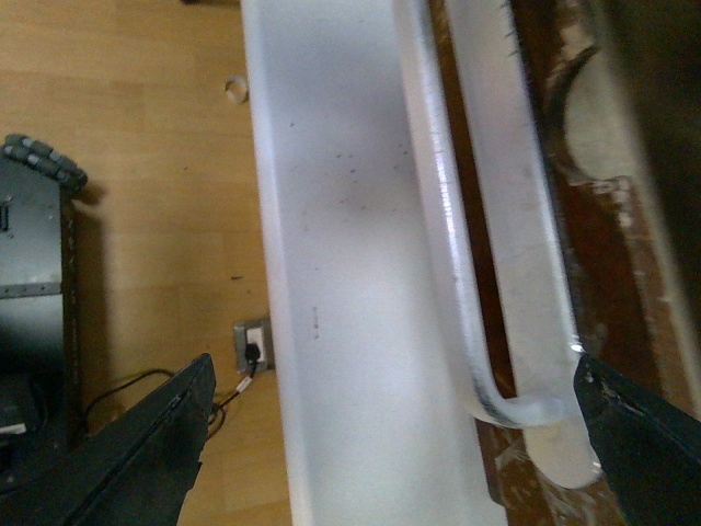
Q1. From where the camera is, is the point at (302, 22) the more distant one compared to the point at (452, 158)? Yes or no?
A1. Yes.

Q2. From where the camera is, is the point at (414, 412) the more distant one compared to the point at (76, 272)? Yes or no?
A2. No.

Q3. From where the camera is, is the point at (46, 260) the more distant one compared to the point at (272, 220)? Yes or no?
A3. Yes.

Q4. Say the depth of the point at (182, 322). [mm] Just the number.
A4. 969

